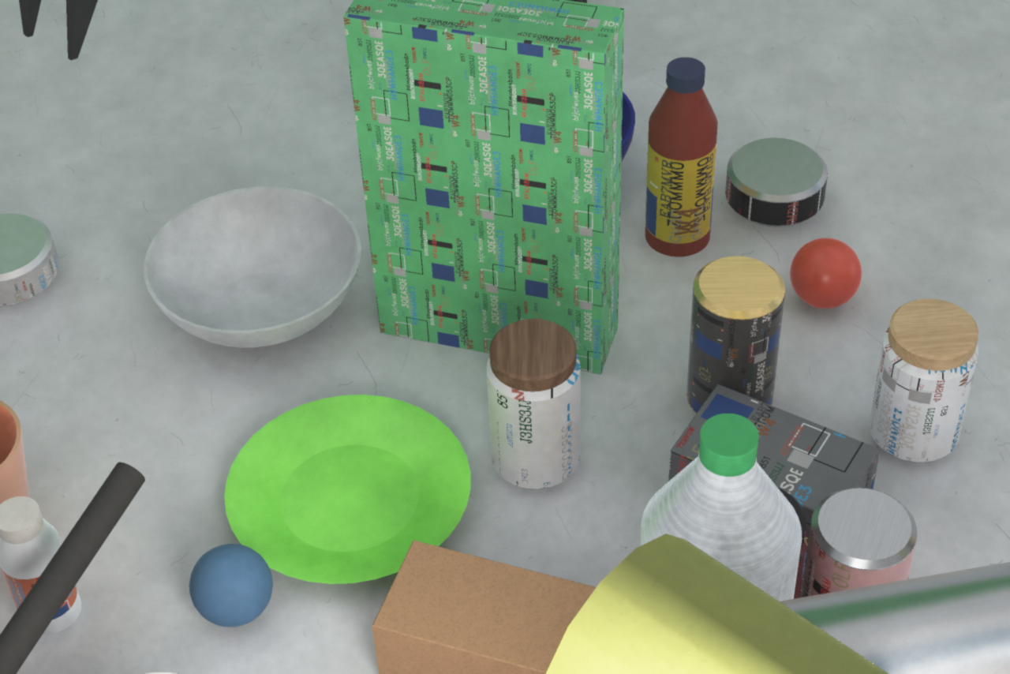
Operator: Can you tell if the bowl at [253, 265] is more than 0.9 meters away from the camera? Answer yes or no.
Robot: Yes.
Operator: Can you tell if the bottle at [681, 163] is more than 0.6 meters away from the camera? Answer yes or no.
Robot: Yes.
Operator: Can you tell if the ball at [230, 585] is more than 3 meters away from the camera? Answer yes or no.
Robot: No.
Operator: Can you tell if the can at [776, 181] is more than 0.7 meters away from the camera? Answer yes or no.
Robot: Yes.
Operator: Can you tell if the surface at [237, 498] is more than 1 meter away from the camera? Answer yes or no.
Robot: Yes.
